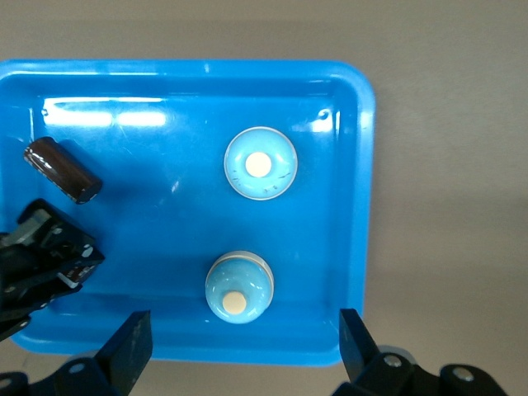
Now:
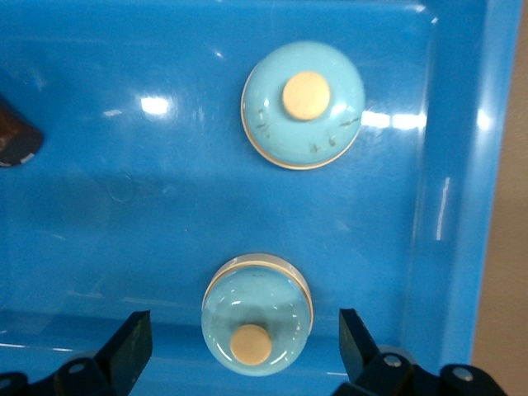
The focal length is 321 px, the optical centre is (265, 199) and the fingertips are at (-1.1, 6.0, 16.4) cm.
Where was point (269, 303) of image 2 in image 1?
[245, 279]
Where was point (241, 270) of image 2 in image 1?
[228, 261]
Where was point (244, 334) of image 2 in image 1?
[230, 297]
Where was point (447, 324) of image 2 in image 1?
[350, 284]
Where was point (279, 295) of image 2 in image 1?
[251, 275]
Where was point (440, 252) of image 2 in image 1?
[344, 244]
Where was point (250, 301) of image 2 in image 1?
[233, 279]
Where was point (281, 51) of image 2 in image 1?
[245, 137]
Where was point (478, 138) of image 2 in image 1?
[357, 182]
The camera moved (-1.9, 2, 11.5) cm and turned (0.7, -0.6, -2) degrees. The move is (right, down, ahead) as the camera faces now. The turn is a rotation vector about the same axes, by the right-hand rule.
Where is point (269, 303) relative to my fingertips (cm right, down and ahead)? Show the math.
Same point in image 1: (245, 279)
Lens distortion: small
With the camera's turn undone = (245, 279) rotated by (-0.7, 0.6, 2) degrees = (245, 282)
Disparity in x = 245 - 269 = -24 px
Pixels from centre = 245 - 265 = -20 px
Depth = (focal length * move right - pixels from centre * move ahead) / disparity = (321 * (-1.9) - (-20) * 11.5) / (-24) = (-609.9 - (-230)) / (-24) = -379.9 / (-24) = 15.8 cm
Right of the camera = (x - centre x) * depth / focal length = (269 - 265) * 15.8 / 321 = 0.2 cm
Down from the camera = (y - centre y) * depth / focal length = (303 - 199) * 15.8 / 321 = 5.1 cm
Offset = (right, down, depth) - fingertips = (0.2, 5.1, 15.8) - (-1.1, 6.0, 16.4) = (1.3, -0.9, -0.6) cm
Between the fingers? yes
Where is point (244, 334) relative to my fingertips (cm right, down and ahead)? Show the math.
Same point in image 1: (230, 297)
Lens distortion: small
With the camera's turn undone = (230, 297) rotated by (-0.7, 0.6, 2) degrees = (230, 300)
Disparity in y = 300 - 334 = -34 px
Pixels from centre = 300 - 199 = 101 px
Depth = (focal length * move down - pixels from centre * move ahead) / disparity = (321 * 2 - 101 * 11.5) / (-34) = (642 - 1161.5) / (-34) = -519.5 / (-34) = 15.3 cm
Right of the camera = (x - centre x) * depth / focal length = (244 - 265) * 15.3 / 321 = -1.0 cm
Down from the camera = (y - centre y) * depth / focal length = (334 - 199) * 15.3 / 321 = 6.4 cm
Offset = (right, down, depth) - fingertips = (-1.0, 6.4, 15.3) - (-1.1, 6.0, 16.4) = (0.1, 0.4, -1.1) cm
Between the fingers? yes
